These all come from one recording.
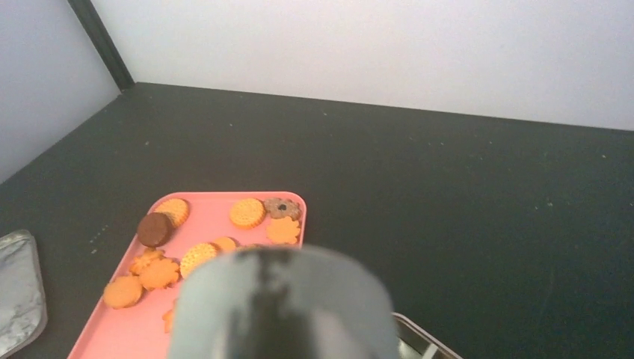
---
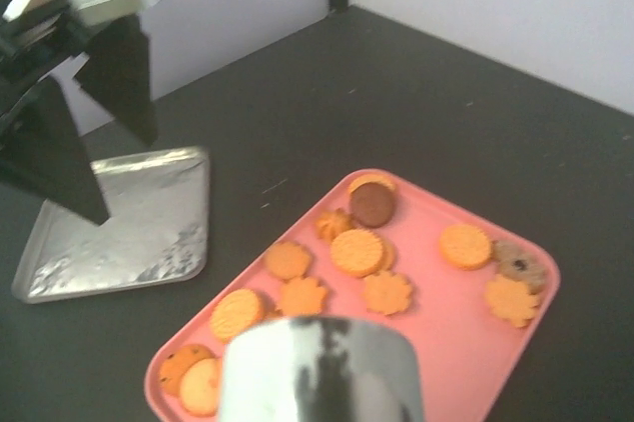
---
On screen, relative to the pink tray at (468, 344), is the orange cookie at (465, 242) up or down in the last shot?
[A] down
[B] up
[B] up
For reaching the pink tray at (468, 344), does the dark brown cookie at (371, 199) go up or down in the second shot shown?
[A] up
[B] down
[B] down
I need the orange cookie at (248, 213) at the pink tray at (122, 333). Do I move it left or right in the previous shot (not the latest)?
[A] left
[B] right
[A] left
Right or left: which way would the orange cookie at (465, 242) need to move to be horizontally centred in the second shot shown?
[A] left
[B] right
[A] left
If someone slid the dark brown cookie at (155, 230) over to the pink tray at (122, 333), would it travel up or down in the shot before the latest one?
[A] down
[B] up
[A] down
